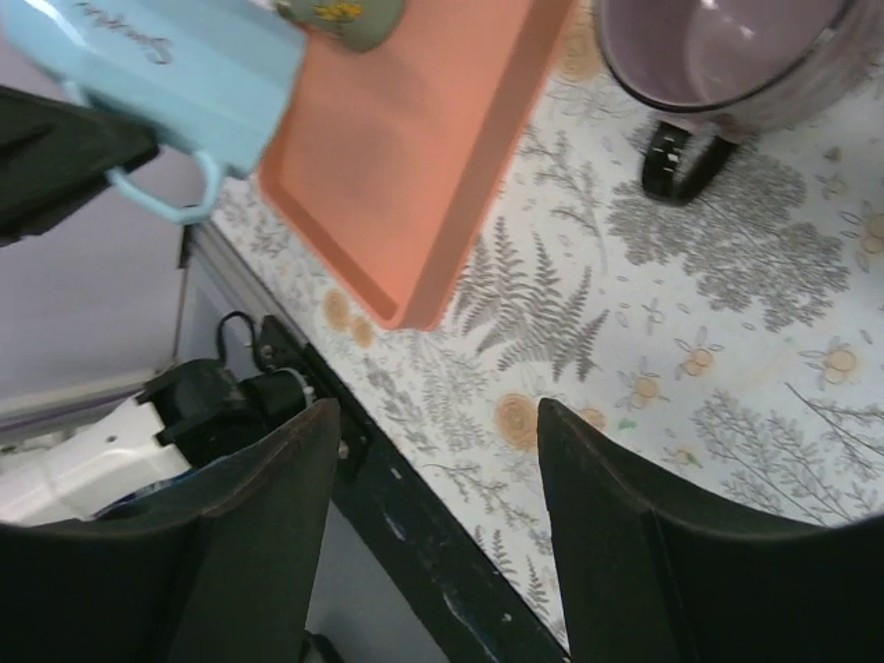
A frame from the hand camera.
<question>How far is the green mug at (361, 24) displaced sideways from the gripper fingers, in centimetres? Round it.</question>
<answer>left by 6 cm</answer>
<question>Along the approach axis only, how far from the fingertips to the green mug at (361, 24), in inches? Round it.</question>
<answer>12 in</answer>
